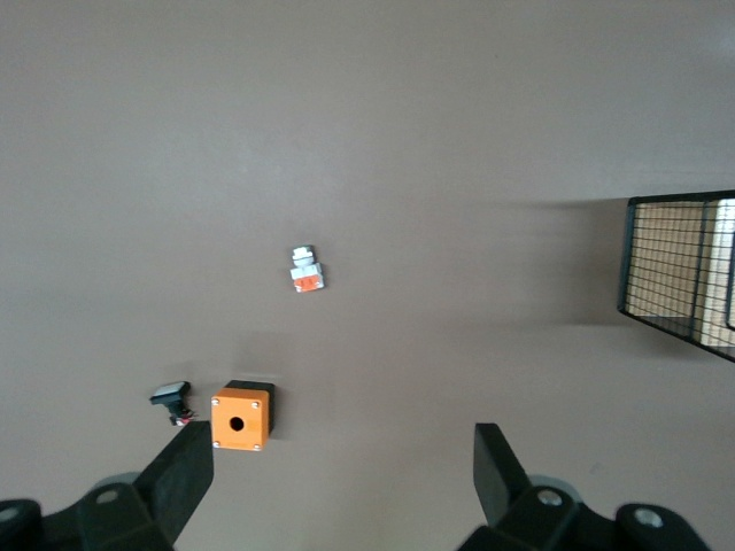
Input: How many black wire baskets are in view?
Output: Just one
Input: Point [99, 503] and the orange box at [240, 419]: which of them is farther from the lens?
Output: The orange box at [240, 419].
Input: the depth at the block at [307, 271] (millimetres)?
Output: Approx. 615 millimeters.
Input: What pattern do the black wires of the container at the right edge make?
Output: They cross to form a grid of small rectangular openings.
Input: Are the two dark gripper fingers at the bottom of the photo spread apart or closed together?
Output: They are spread apart with a wide gap between them.
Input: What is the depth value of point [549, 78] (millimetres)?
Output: Approx. 579 millimeters.
